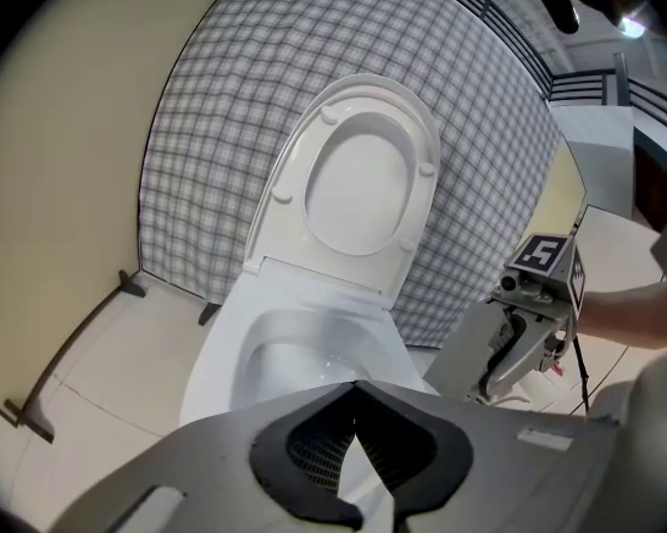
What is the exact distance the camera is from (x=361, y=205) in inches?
17.18

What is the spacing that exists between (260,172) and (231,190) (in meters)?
0.124

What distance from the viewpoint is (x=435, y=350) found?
1.087m

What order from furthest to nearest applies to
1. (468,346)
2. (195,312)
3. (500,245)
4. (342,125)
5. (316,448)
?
(500,245) → (195,312) → (342,125) → (468,346) → (316,448)

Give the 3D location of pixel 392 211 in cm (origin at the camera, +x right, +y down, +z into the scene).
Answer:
(14.6, -14.1, 44.6)

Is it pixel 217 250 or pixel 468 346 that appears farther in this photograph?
pixel 217 250

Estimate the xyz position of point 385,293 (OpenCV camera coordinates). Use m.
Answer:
(0.136, 0.069, 0.460)

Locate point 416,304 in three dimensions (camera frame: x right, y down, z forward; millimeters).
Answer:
(416, 186, 855)

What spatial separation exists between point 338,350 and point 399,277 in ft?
0.774

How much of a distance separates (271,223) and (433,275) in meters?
0.745

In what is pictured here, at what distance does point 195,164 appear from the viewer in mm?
557

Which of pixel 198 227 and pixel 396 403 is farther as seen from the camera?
pixel 198 227

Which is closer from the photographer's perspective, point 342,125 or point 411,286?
point 342,125

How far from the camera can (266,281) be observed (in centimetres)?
36.3

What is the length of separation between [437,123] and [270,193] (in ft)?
2.136

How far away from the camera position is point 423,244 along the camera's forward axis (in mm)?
727

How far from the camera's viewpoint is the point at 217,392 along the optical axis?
0.153m

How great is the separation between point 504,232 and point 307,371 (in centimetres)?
110.8

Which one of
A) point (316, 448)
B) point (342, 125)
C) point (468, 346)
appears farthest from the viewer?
point (342, 125)

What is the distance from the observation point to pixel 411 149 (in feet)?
1.222

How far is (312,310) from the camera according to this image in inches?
14.59

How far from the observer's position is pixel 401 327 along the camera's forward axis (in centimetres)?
90.8

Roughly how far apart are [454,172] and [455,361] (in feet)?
2.507
